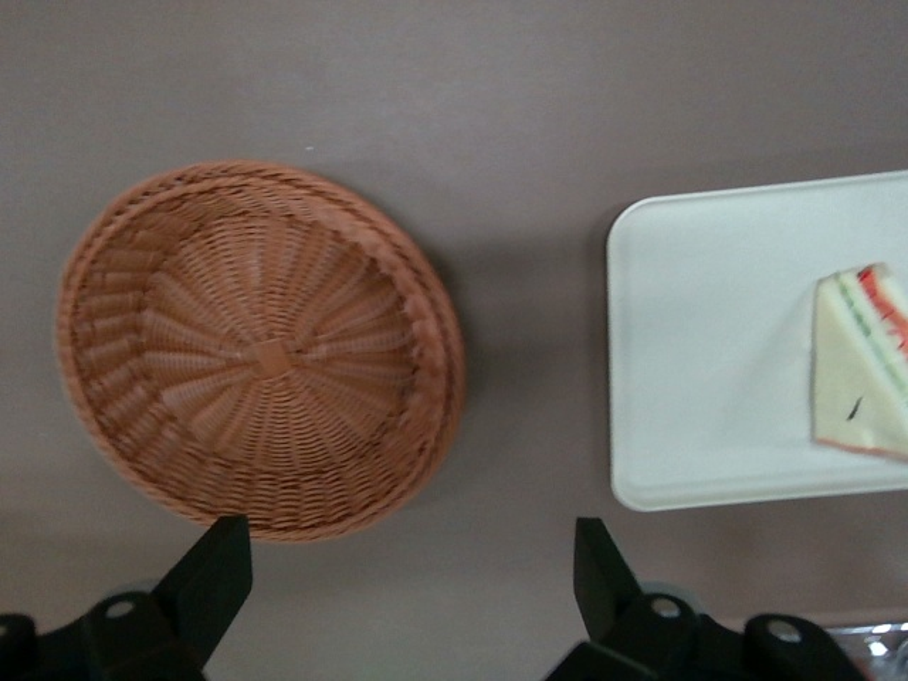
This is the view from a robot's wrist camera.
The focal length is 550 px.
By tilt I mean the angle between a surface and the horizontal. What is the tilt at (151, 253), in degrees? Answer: 54 deg
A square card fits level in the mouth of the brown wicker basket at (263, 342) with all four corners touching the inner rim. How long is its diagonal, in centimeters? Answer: 27 cm
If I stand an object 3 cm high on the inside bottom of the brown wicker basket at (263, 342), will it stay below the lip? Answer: Yes
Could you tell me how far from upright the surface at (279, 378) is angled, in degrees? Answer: 88 deg
